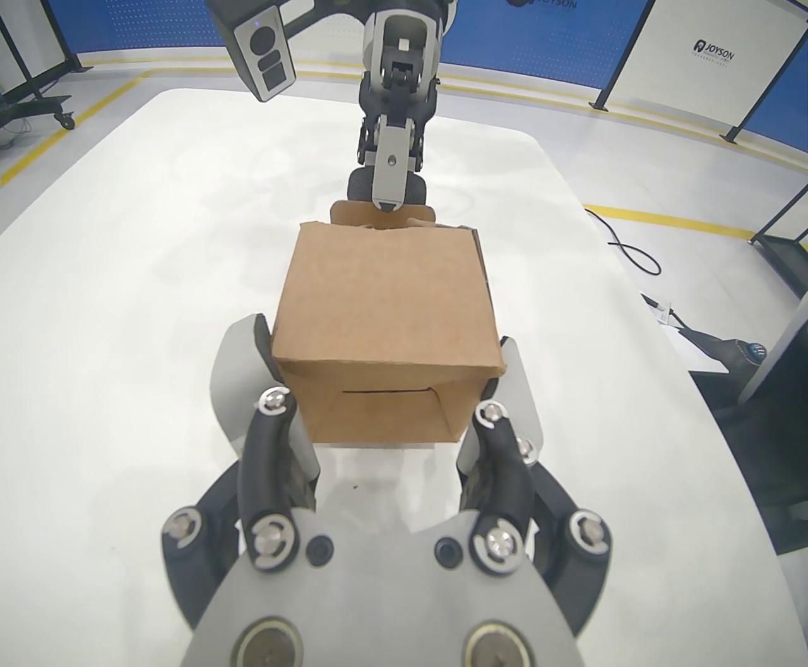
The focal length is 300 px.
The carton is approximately 8.1 centimeters in width.
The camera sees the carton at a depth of 11.9 centimeters.
